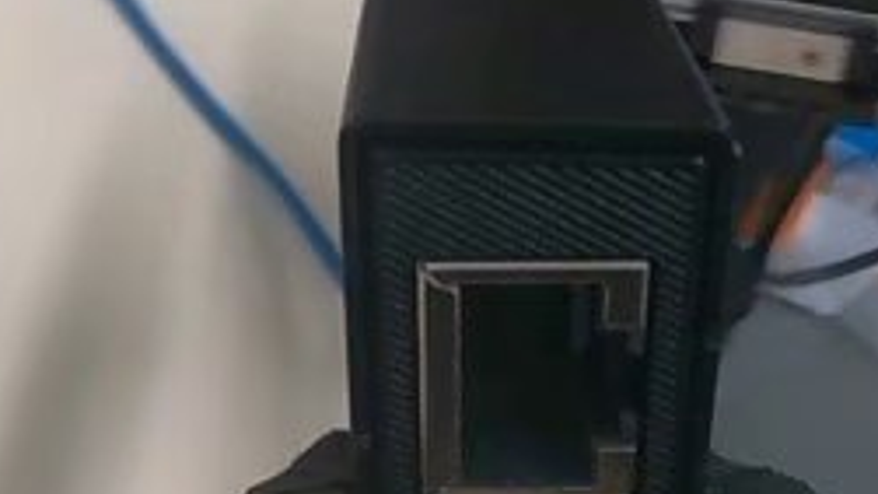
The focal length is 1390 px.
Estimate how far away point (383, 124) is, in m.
0.075
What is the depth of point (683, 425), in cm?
7.8
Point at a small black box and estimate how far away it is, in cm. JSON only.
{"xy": [529, 134], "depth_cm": 7.4}
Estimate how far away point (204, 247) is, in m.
0.314
